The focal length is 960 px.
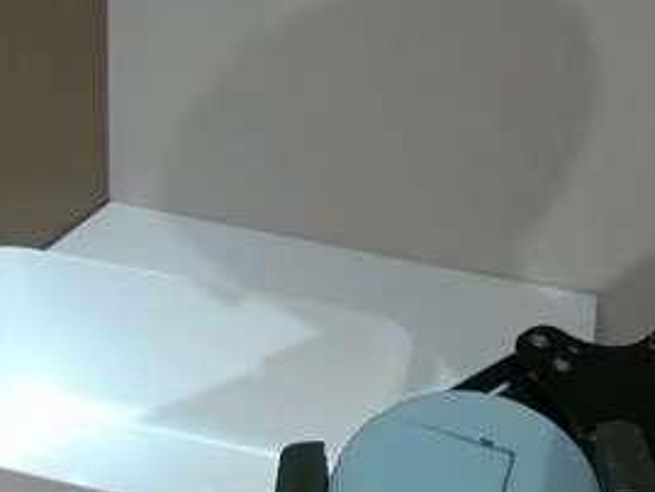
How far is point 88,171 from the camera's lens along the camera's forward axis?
91.6 cm

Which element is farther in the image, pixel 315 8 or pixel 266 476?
pixel 315 8

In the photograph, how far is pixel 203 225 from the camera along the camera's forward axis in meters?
0.93

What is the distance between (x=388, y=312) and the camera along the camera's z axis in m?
0.81

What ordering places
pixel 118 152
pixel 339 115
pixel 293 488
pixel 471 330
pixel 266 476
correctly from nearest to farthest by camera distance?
pixel 293 488
pixel 266 476
pixel 471 330
pixel 339 115
pixel 118 152

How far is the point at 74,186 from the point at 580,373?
70.8 cm

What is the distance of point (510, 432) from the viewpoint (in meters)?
0.18

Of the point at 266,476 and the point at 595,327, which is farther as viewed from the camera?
the point at 595,327

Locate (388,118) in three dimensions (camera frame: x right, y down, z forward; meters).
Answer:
(0.054, -0.112, 0.831)

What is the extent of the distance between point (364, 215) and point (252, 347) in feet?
0.91

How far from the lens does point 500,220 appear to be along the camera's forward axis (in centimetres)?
83.6

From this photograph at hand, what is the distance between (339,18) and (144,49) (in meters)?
0.19

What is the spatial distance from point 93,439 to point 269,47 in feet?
1.20

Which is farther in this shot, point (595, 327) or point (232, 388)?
point (595, 327)

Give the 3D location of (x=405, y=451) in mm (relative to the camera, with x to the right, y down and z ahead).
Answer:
(15, 38, 181)

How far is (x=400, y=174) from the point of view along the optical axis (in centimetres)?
84.8

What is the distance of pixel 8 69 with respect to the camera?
30.30 inches

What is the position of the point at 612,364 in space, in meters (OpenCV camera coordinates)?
(0.080, 0.033, 0.266)

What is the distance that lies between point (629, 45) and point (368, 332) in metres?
0.33

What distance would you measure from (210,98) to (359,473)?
72.9cm

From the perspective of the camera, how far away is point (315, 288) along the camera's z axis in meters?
0.84

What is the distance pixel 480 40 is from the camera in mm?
778

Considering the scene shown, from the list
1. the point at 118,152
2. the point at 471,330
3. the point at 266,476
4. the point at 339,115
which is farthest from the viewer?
the point at 118,152
